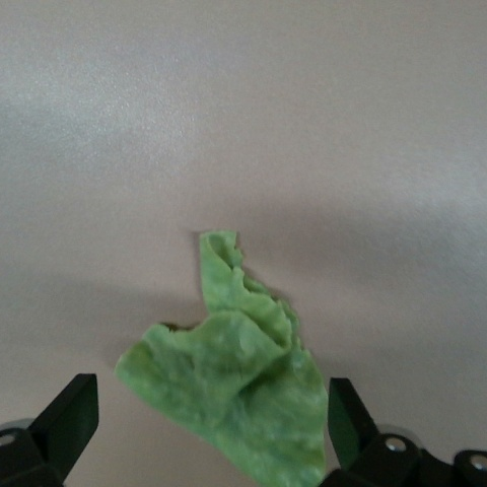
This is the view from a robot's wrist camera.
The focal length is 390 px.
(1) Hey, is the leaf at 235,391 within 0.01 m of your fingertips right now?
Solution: no
